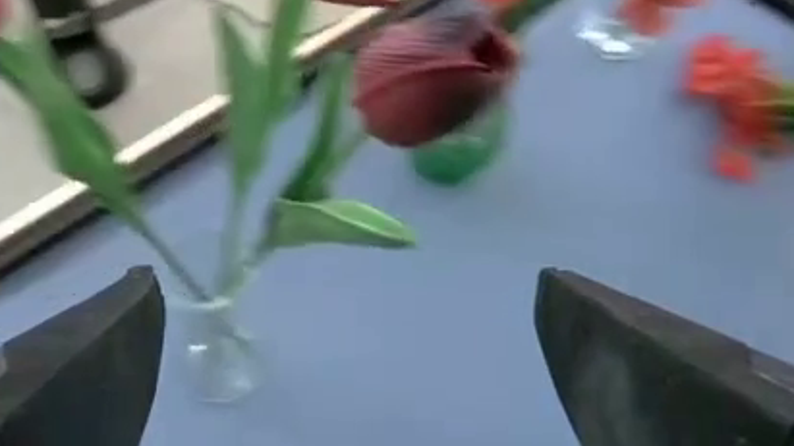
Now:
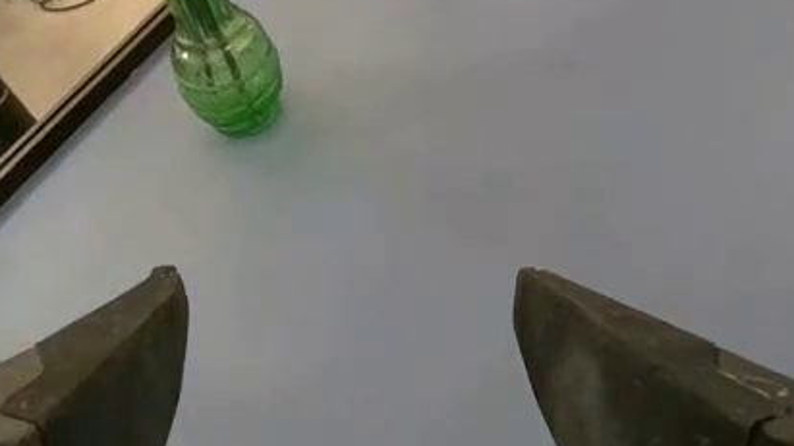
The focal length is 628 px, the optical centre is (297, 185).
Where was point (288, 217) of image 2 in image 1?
[477, 282]
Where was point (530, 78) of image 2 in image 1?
[699, 234]
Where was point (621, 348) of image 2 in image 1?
on the gripper
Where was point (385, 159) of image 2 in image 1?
[567, 260]
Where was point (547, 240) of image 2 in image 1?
hidden
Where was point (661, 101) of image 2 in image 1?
out of view
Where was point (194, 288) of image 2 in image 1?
[385, 318]
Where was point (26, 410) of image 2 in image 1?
on the gripper
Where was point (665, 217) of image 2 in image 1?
hidden
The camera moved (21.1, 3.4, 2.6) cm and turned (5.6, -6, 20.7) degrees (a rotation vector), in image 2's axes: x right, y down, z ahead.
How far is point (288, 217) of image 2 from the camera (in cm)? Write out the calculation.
In image 1: (477, 282)
Lens distortion: small
With the camera's turn undone = (477, 282) rotated by (-5.6, 6, -20.7) degrees = (588, 263)
Disparity in x = 588 − 288 = 300 px
Pixels from centre = 588 − 297 = 291 px
Depth = (focal length × move right − pixels from centre × move ahead) / disparity = (628 × 21.1 − 291 × 2.6) / 300 = (13250.8 − 756.6) / 300 = 12494.2 / 300 = 41.6 cm
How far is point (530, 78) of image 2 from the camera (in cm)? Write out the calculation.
In image 1: (699, 234)
Lens distortion: small
With the camera's turn undone = (699, 234) rotated by (-5.6, 6, -20.7) degrees = (800, 131)
Disparity in x = 800 − 530 = 270 px
Pixels from centre = 800 − 297 = 503 px
Depth = (focal length × move right − pixels from centre × move ahead) / disparity = (628 × 21.1 − 503 × 2.6) / 270 = (13250.8 − 1307.8) / 270 = 11943 / 270 = 44.2 cm
